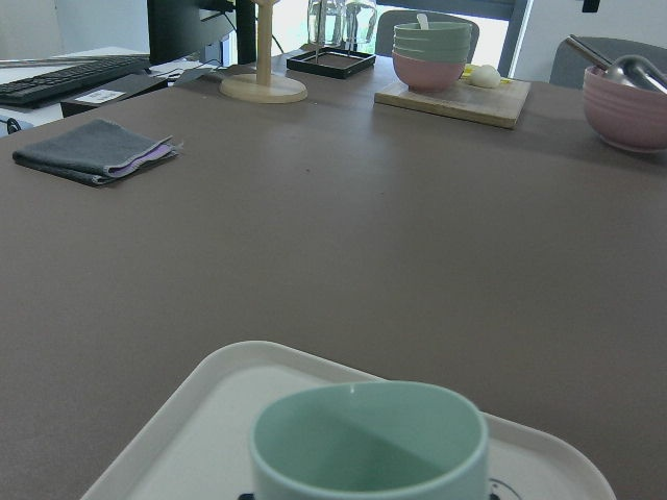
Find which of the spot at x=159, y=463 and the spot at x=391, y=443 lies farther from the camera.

spot at x=159, y=463

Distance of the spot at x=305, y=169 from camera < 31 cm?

no

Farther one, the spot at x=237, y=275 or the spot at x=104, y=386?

spot at x=237, y=275

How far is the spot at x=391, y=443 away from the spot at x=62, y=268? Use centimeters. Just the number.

29.7

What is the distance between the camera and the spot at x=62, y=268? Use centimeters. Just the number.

36.2

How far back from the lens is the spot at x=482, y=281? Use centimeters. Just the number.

39.6

